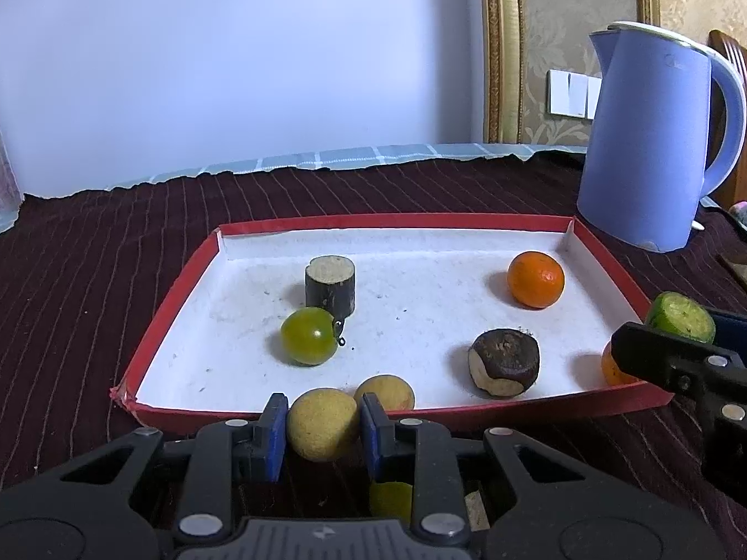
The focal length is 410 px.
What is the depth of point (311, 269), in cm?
26.5
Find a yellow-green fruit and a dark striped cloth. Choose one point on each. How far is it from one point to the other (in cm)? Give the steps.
Yellow-green fruit: at (322, 419), depth ≈ 13.2 cm
Dark striped cloth: at (6, 394), depth ≈ 23.4 cm
Gap in the image plane ≈ 23.6 cm
Depth gap = 23.4 - 13.2 = 10.2 cm
Distance = √(gap in the image plane² + depth gap²) = √(23.6² + 10.2²) = 25.7 cm
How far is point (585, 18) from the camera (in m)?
0.514
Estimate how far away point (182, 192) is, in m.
0.511
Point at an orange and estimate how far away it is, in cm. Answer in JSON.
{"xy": [536, 279], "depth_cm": 25.1}
